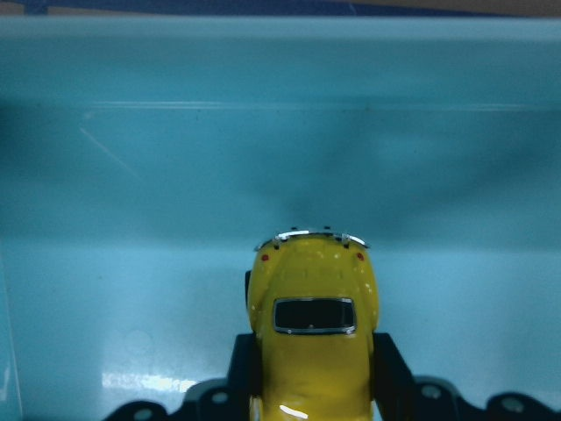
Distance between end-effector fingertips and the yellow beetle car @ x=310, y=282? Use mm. About 38 mm from the yellow beetle car @ x=310, y=282.
